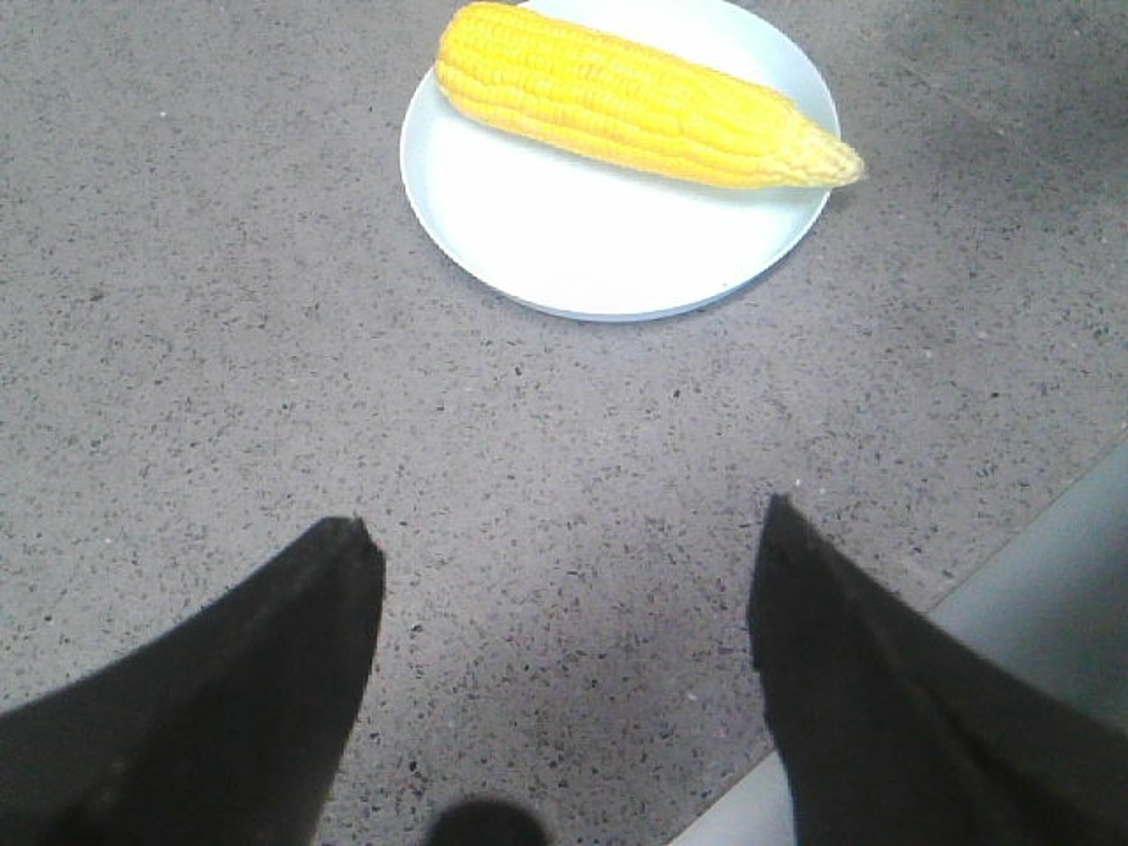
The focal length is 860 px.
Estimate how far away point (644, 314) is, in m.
0.325
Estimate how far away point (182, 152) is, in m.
0.401
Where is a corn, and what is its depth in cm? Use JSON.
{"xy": [589, 92], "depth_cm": 34.1}
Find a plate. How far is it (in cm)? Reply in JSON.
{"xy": [586, 238], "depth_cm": 35.8}
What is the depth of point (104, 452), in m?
0.328
